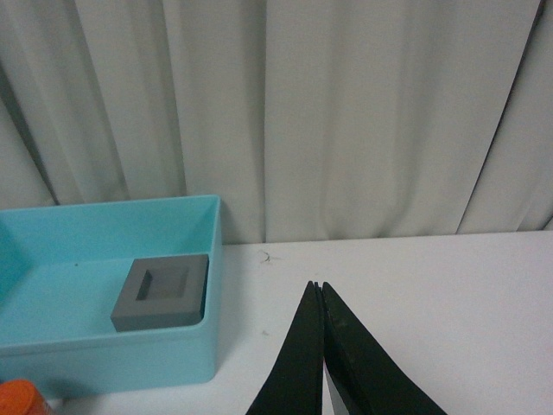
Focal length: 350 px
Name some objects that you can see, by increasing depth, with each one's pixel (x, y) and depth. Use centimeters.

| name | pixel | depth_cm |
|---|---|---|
| gray rectangular block | [168, 291] | 38.5 |
| white curtain | [319, 119] | 43.7 |
| light blue plastic bin | [63, 270] | 52.6 |

